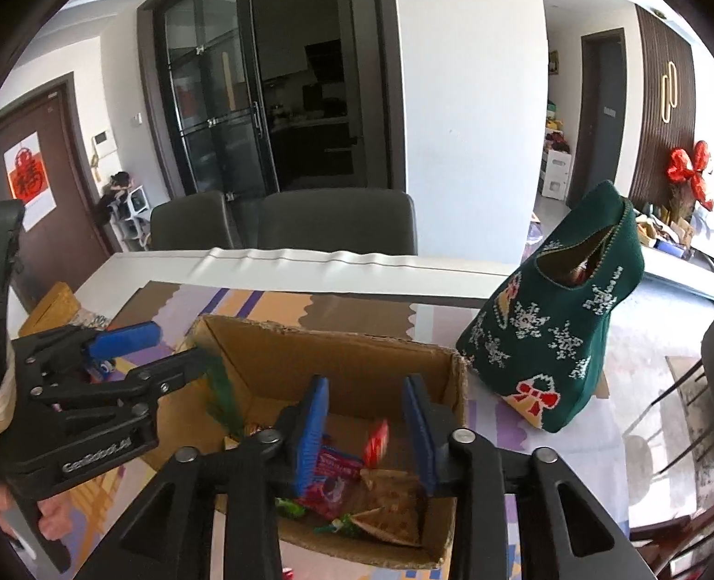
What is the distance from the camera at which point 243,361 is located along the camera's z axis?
272mm

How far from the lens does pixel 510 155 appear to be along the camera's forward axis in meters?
0.976

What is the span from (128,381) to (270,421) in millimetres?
234

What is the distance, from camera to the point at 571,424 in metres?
0.247

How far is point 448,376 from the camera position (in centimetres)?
20.4

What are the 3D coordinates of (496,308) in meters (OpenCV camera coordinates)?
(0.139, 0.018, 0.260)

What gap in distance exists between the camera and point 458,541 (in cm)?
4.2

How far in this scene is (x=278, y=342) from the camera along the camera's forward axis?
0.230 meters

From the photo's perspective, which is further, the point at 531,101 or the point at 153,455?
the point at 531,101

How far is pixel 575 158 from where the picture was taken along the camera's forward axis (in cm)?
217.7

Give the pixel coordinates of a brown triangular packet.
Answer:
(391, 500)

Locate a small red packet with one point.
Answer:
(378, 442)

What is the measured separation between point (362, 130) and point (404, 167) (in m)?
0.386

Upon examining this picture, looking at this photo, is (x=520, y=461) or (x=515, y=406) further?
(x=515, y=406)

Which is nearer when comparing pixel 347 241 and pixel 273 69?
pixel 347 241

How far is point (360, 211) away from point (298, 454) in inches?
21.91

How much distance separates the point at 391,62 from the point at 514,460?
123.4 cm

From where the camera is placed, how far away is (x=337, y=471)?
0.238m

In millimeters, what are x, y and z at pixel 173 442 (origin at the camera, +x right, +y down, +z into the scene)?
(-164, 131, 187)
